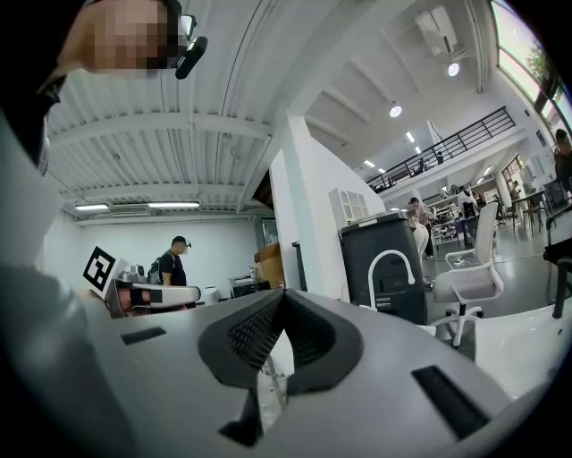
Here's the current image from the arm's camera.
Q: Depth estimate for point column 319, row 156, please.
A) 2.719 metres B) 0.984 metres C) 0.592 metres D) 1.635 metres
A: A)
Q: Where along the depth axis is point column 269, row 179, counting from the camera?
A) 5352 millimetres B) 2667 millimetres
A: B)
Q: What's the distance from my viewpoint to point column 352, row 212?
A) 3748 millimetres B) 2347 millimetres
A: B)
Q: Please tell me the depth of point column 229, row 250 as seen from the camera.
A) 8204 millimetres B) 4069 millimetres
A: B)
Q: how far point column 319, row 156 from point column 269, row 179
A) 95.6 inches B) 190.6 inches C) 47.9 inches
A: C)
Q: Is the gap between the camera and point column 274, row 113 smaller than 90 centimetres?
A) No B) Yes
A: A)
